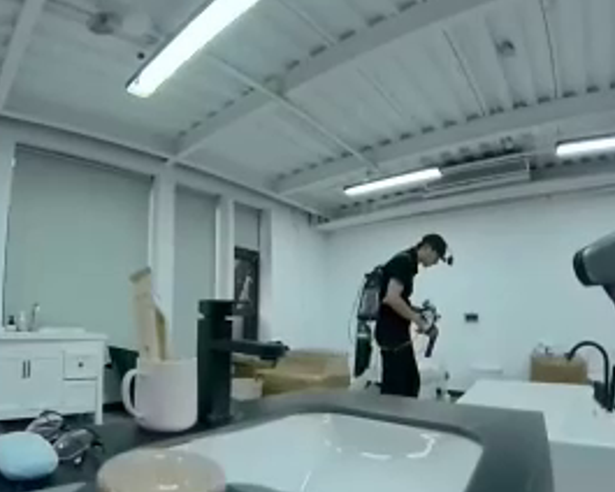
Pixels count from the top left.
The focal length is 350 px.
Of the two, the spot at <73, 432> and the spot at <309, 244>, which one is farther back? the spot at <309, 244>
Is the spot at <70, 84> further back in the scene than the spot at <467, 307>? no
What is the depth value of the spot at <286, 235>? 5.1 m
